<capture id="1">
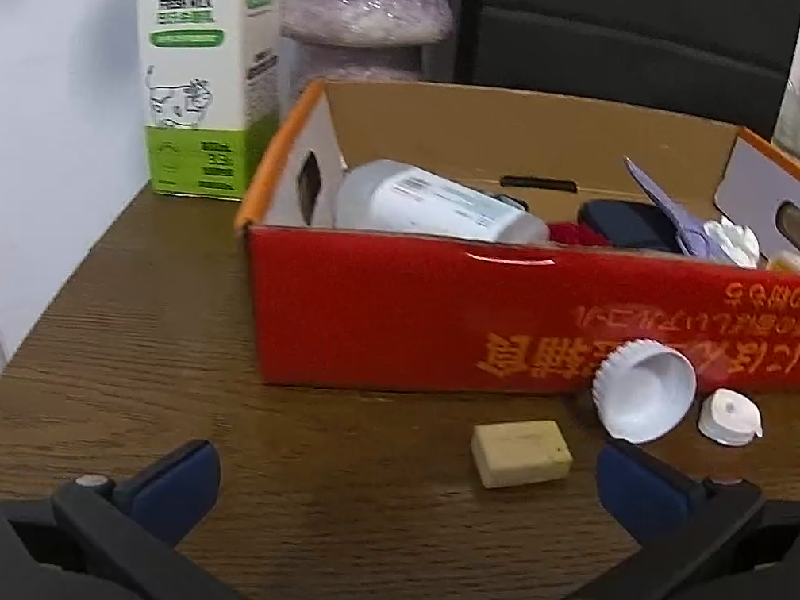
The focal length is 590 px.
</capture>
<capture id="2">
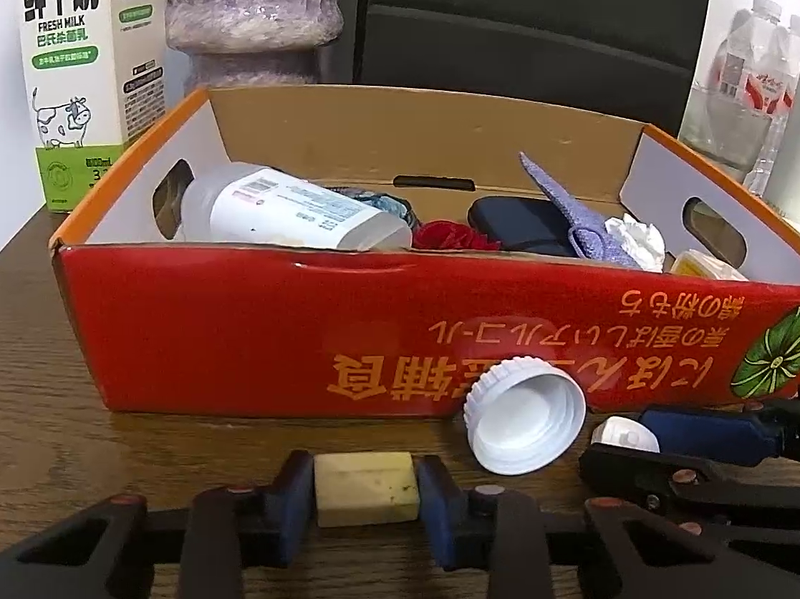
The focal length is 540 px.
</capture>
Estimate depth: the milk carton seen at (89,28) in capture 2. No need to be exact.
I'd say 24 centimeters.
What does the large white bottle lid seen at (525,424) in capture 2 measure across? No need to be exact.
Something like 4 centimeters.
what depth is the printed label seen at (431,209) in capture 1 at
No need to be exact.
Roughly 23 centimeters from the viewpoint.
